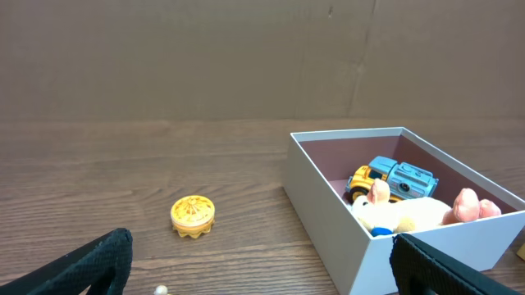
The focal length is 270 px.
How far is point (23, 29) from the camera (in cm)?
46.0
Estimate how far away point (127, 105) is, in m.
0.557
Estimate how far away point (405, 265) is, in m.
0.087
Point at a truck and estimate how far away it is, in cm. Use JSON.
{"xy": [413, 183], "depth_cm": 32.9}
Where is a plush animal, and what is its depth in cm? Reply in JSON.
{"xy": [416, 214], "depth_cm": 28.8}
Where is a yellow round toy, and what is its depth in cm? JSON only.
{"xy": [194, 208], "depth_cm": 31.8}
